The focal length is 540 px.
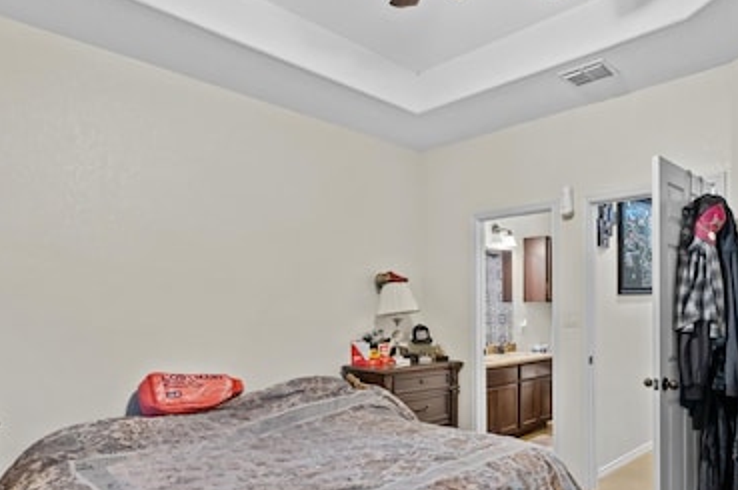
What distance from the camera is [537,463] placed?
224 cm

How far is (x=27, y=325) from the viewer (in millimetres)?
2958

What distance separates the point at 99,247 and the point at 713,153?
347cm

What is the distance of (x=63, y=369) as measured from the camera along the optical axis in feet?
9.90

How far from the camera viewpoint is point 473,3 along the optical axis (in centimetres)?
303

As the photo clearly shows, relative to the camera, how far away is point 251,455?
2485 mm

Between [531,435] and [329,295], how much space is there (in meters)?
2.40

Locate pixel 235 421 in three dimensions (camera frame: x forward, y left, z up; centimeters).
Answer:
(297, 70, -96)

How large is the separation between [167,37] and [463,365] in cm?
292

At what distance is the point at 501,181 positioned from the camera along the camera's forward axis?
4162 millimetres

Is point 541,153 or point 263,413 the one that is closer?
point 263,413

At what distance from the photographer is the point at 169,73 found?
3530mm

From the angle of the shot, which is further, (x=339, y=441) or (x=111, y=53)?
(x=111, y=53)

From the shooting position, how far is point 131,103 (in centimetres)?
338

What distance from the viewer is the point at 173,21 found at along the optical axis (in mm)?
2957

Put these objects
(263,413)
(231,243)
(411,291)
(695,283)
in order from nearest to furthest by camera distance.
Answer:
(695,283) < (263,413) < (231,243) < (411,291)

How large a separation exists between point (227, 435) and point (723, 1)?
124 inches

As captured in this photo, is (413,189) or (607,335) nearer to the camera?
(607,335)

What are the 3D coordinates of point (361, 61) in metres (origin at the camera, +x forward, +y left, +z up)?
(3.62, 0.01, 1.15)

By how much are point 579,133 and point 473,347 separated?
5.95ft

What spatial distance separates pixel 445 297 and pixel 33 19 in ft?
10.1

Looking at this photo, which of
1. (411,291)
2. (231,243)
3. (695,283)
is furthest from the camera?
(411,291)

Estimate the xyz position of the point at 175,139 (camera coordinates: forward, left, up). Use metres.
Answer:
(3.51, 1.10, 0.60)
